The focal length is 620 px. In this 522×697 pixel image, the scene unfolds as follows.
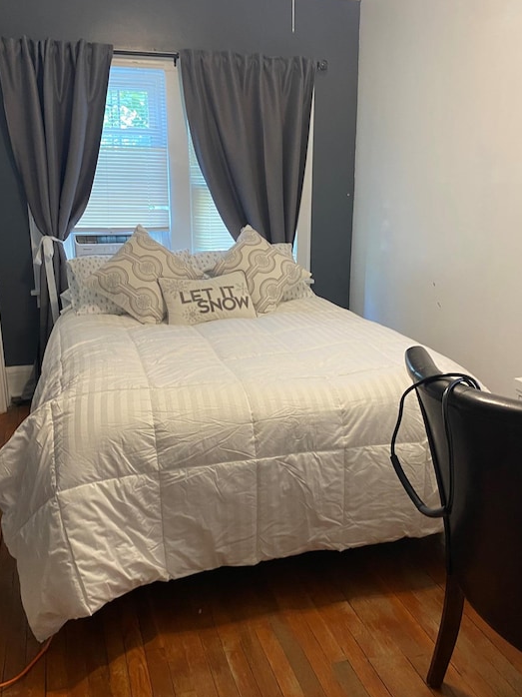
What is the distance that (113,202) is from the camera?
12.6 ft

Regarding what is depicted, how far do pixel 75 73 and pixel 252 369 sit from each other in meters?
2.32

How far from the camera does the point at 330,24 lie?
155 inches

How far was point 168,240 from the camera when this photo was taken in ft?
13.2

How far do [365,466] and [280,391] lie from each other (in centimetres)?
37

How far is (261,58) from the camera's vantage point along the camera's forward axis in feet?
12.3

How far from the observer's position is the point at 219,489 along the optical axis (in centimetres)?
191

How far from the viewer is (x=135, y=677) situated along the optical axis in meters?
1.73

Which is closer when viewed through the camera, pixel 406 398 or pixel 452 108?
pixel 406 398

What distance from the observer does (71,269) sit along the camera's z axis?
339 centimetres

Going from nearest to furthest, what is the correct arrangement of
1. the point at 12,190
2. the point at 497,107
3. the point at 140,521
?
the point at 140,521 → the point at 497,107 → the point at 12,190

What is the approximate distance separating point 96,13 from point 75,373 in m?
2.45

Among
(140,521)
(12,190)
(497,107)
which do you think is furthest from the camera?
(12,190)

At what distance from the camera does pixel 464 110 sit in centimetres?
309

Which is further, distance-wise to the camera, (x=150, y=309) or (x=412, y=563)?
(x=150, y=309)

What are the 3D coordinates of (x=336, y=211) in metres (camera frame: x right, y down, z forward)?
(0.52, -0.94, 4.24)

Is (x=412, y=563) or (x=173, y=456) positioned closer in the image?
(x=173, y=456)

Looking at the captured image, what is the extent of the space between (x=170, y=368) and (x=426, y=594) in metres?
1.15

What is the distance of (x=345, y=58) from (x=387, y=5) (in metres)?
0.44

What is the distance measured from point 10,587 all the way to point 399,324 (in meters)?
2.62

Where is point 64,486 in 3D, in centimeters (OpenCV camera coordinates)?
(-55, 39, 175)

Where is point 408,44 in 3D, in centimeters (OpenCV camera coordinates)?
(84, -174, 351)

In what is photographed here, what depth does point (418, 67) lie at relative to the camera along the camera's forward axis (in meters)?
3.44
